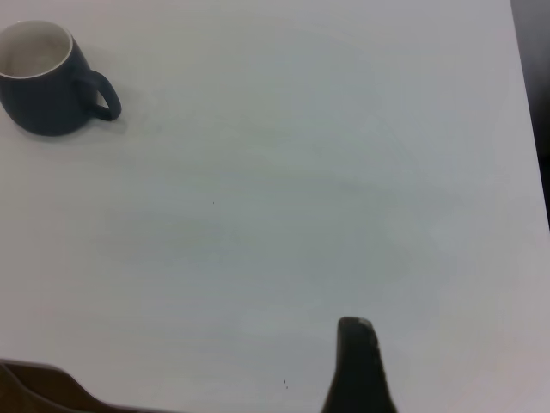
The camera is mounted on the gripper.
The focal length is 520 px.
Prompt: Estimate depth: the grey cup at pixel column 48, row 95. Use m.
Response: ~0.50m.

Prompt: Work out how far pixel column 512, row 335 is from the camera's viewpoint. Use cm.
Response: ~47cm.

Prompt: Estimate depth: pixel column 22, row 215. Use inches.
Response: ~20in.

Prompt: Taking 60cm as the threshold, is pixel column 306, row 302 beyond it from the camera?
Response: No.

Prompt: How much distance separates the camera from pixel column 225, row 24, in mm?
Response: ~649mm.

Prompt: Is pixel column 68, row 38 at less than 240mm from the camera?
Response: No.

